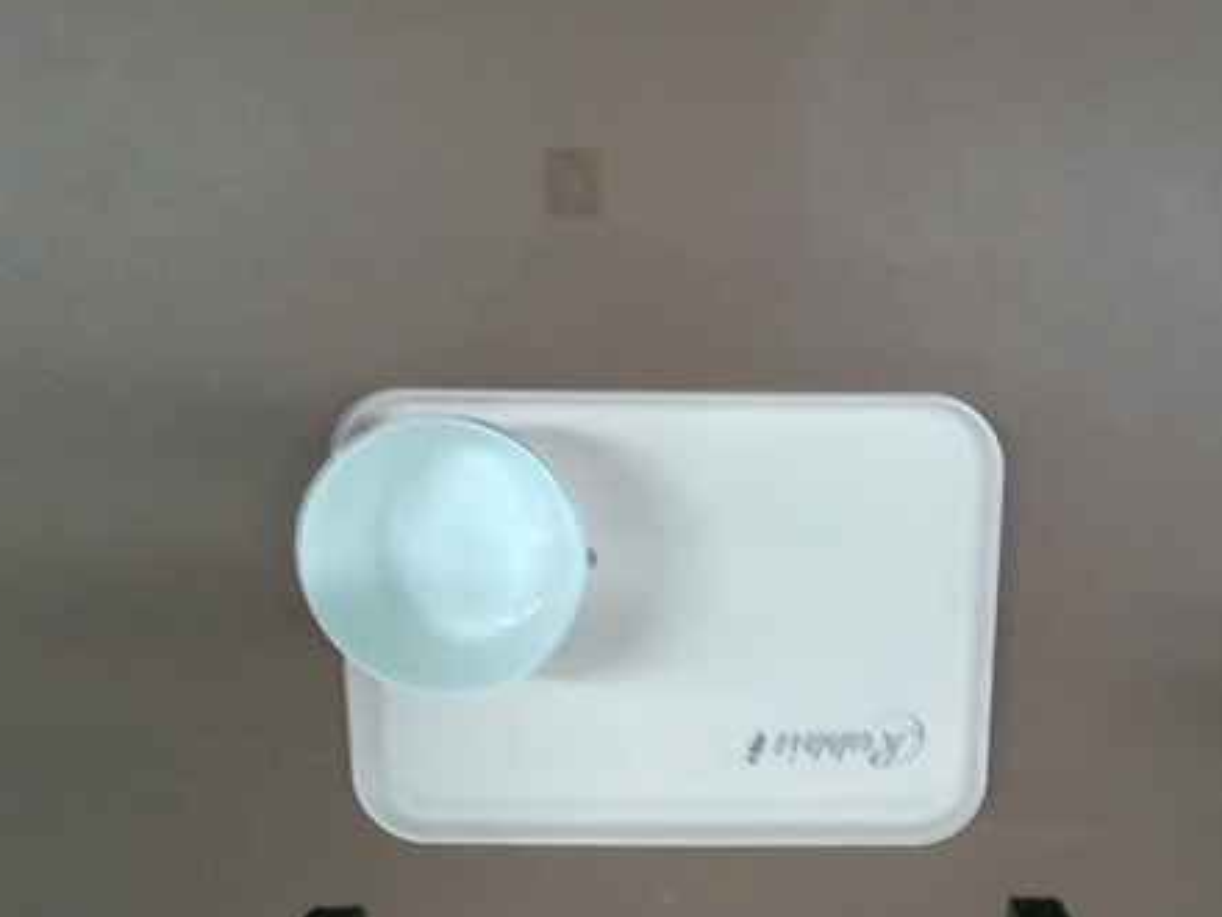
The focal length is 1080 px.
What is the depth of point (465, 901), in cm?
54.1
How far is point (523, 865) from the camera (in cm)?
53.8
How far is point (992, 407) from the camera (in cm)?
50.0
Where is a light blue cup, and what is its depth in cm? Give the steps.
Location: (440, 537)
Endpoints: (298, 555), (587, 555)
Size in pixels = 587 - 298 = 289 px
Actual size ≈ 12.1 cm
Depth = focal length · actual size / size in pixels = 1080 · 12.1 / 289 = 45.2 cm
